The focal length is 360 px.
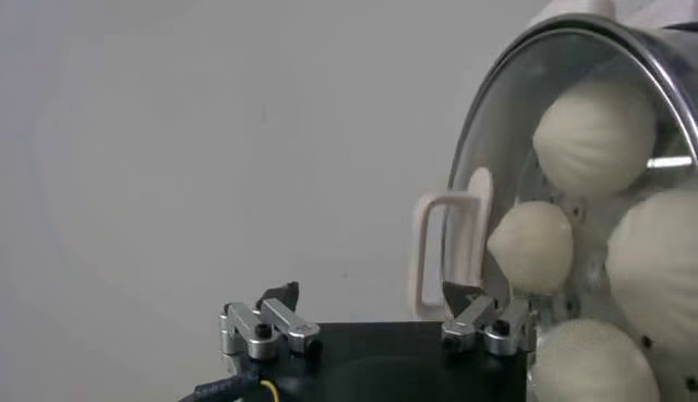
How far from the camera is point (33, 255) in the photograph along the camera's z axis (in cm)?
53.3

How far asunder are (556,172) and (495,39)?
14.75 inches

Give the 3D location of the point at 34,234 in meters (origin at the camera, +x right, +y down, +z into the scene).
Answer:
(-0.470, 0.041, 0.532)

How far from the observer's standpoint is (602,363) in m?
0.21

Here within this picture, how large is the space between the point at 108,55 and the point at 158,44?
7.5 cm

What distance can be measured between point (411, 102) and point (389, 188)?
0.434 feet

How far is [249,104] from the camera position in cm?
53.2

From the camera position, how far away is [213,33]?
20.74 inches

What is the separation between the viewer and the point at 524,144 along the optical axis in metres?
0.34

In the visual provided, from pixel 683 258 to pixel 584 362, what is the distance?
0.326 ft

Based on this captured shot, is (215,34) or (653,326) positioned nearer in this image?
(653,326)

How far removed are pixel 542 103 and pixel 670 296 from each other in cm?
19.2

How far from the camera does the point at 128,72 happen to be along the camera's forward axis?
0.53 m

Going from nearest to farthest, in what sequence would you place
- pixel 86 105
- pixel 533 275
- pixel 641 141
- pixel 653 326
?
pixel 653 326 → pixel 641 141 → pixel 533 275 → pixel 86 105

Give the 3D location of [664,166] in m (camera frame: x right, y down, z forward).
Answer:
(0.187, -0.024, 0.211)

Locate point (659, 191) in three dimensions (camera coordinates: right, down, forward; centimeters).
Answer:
(18.5, -0.9, 21.3)

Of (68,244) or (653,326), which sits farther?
(68,244)

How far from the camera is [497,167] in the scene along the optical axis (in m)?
0.35

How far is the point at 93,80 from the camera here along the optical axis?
523mm

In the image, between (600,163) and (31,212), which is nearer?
(600,163)

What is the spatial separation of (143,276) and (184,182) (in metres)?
0.16

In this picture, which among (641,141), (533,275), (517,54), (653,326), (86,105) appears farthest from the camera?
(86,105)

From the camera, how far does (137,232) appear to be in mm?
537
